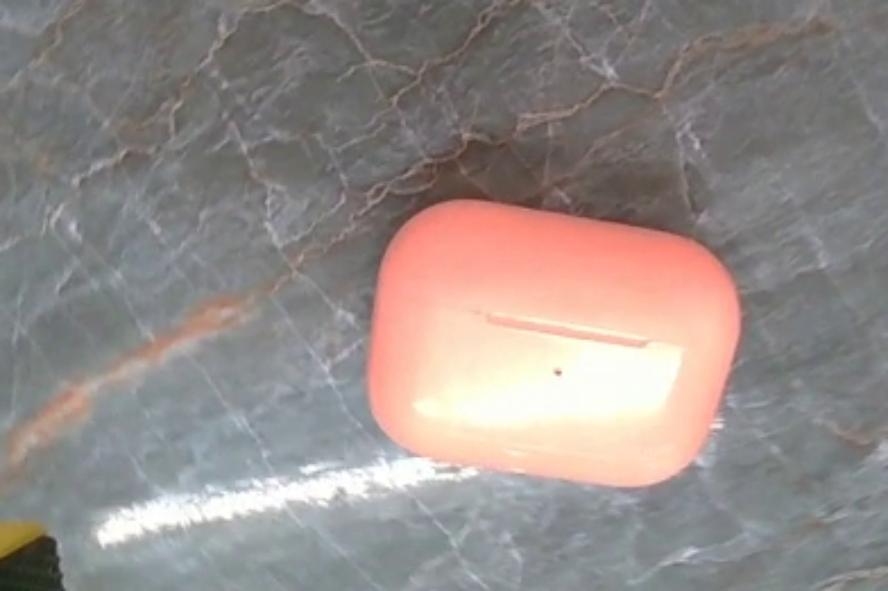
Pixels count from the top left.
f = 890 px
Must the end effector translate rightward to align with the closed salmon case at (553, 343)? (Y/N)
Y.
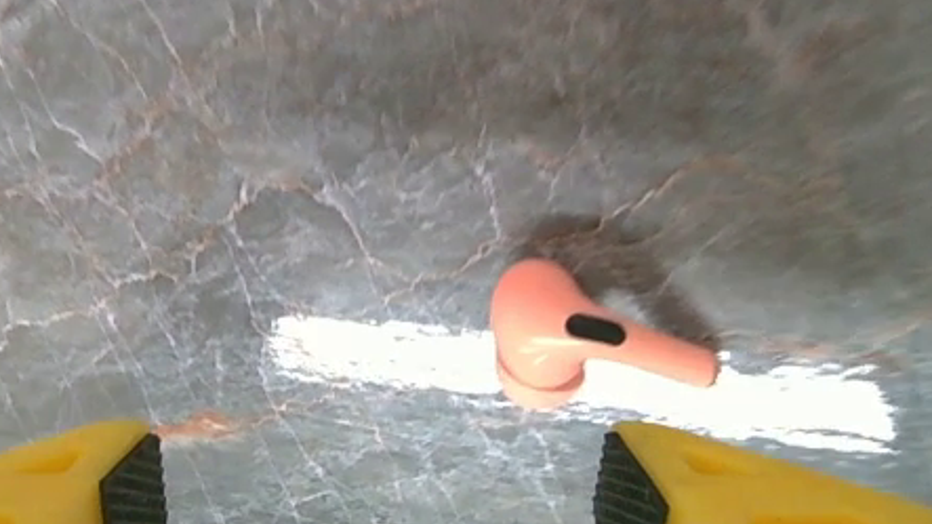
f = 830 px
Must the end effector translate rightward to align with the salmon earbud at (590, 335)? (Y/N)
Y.
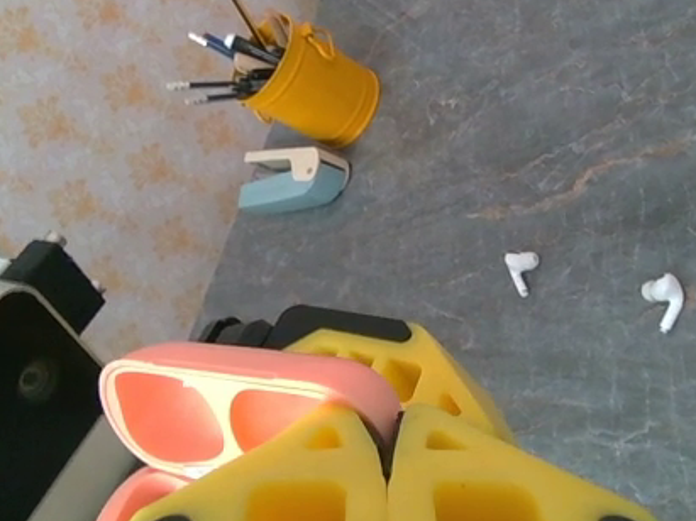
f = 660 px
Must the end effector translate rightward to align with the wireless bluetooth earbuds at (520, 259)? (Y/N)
Y.
